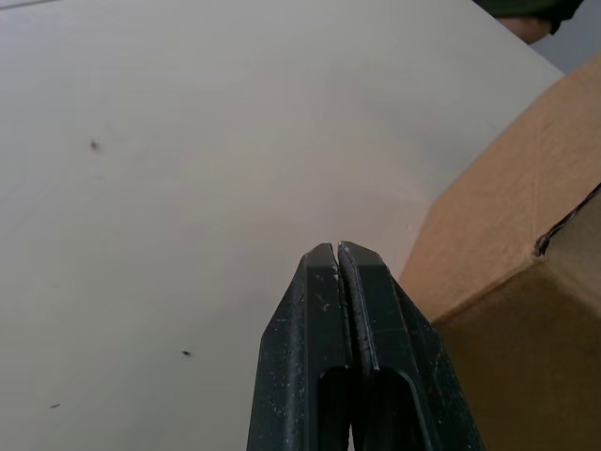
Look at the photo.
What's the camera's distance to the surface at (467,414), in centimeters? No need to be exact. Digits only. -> 6
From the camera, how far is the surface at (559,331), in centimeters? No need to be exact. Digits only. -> 7
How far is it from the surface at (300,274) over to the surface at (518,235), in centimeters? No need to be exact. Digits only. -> 5
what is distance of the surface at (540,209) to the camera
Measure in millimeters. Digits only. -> 78
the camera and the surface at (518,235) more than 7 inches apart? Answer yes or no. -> No
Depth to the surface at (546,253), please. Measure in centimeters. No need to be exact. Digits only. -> 7
